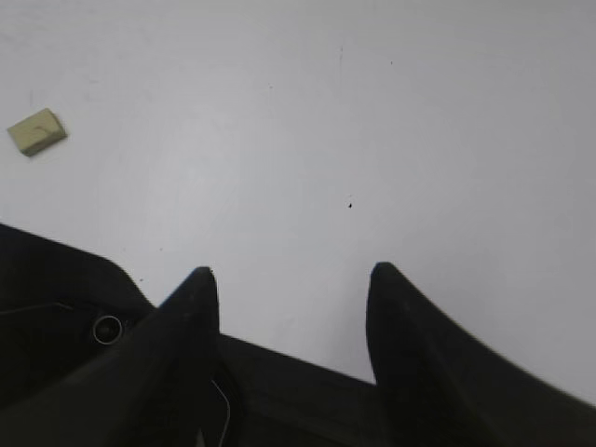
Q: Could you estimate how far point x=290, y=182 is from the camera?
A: 0.342 m.
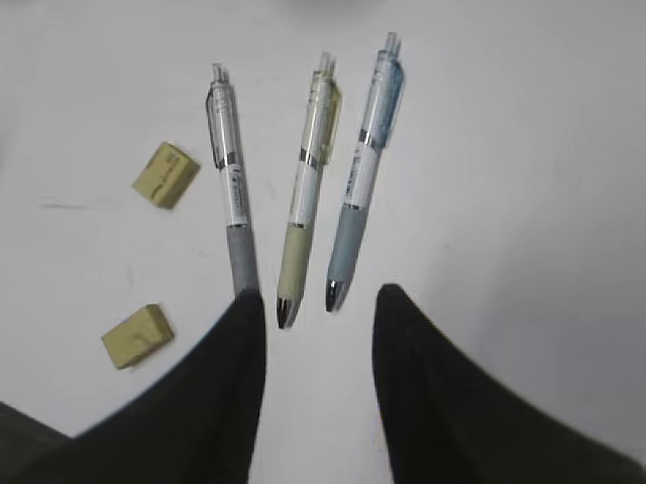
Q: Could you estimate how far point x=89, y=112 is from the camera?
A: 0.316 m.
